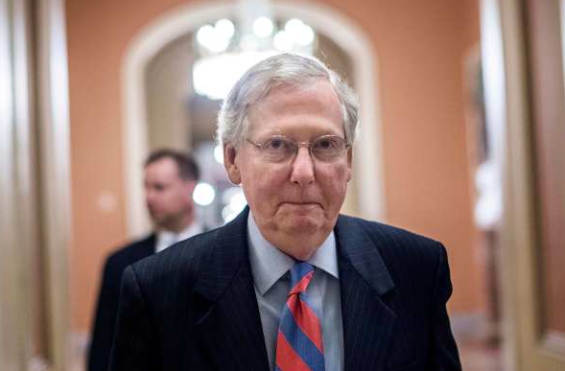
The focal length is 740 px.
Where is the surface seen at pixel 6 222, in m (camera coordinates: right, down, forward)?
(-1.16, 0.16, 3.04)

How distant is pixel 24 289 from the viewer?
10.8 feet

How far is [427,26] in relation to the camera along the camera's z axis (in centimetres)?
903

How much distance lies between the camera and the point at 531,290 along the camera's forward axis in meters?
4.22

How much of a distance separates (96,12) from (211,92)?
2193 mm

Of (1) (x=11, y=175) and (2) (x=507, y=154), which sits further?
(2) (x=507, y=154)

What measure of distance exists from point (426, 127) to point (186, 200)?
625 cm

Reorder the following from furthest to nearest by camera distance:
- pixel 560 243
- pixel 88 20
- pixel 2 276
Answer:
pixel 88 20 → pixel 560 243 → pixel 2 276

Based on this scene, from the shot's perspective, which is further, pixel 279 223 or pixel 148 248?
pixel 148 248

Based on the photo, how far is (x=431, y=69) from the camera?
355 inches

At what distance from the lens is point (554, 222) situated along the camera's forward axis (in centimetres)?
406

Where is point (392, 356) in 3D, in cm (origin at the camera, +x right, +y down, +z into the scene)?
(21, 33, 143)

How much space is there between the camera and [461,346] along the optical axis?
26.0ft

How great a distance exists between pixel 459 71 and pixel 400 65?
0.71 m

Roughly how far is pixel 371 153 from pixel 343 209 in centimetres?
224

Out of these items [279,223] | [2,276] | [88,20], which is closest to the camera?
[279,223]

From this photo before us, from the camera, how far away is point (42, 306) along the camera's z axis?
12.8ft

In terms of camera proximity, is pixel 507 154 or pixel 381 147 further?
pixel 381 147

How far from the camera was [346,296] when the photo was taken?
4.80 feet

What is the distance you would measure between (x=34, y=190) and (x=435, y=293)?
2.84 meters

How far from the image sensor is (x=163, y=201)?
3128 mm

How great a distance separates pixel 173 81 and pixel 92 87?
236 cm

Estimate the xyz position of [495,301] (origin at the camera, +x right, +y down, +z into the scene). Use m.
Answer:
(2.59, 1.42, 9.09)
